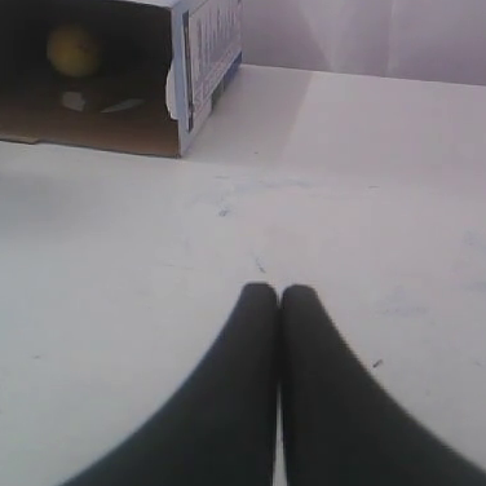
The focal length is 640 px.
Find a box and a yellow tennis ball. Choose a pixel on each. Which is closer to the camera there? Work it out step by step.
Box: pixel (160, 7), depth ≈ 47.6 cm
Yellow tennis ball: pixel (74, 49), depth ≈ 67.7 cm
Depths: 47.6 < 67.7
Closer to the camera: box
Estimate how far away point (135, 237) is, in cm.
44.9
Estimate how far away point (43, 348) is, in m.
0.359
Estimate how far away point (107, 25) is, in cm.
70.9
